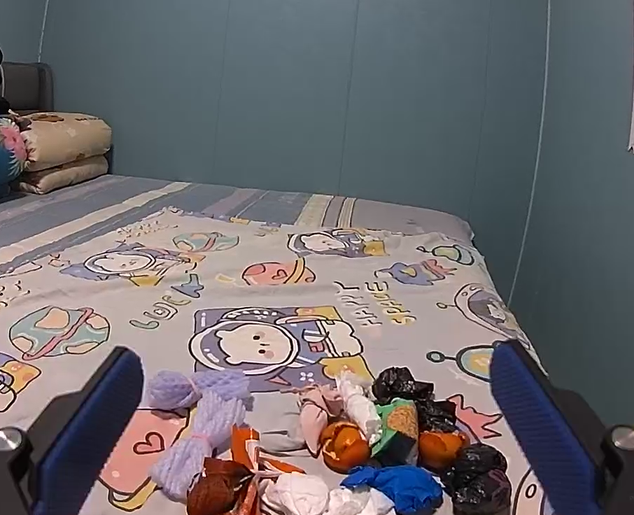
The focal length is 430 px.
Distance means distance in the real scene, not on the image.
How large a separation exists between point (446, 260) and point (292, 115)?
1.075 metres

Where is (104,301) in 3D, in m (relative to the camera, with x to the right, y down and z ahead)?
(-0.389, 0.085, 0.721)

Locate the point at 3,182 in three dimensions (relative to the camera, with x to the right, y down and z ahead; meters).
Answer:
(-1.173, -0.256, 1.277)

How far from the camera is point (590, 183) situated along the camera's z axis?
114.5 cm

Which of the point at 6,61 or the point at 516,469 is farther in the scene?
the point at 6,61

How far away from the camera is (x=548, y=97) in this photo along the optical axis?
1542 millimetres

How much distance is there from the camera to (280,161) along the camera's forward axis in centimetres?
190.6

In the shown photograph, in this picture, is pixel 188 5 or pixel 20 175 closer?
pixel 20 175

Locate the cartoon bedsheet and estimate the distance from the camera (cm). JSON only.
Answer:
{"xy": [49, 313], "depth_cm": 64.8}

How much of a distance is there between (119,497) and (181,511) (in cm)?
6.3

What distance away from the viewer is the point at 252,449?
379 mm

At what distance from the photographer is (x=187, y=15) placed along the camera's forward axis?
70.02 inches

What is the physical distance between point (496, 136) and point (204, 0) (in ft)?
4.918

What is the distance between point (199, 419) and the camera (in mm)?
425

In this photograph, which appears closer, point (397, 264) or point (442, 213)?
point (397, 264)

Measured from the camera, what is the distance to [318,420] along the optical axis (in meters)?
0.458

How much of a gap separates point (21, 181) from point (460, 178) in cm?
188.6

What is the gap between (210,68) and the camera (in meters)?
1.835
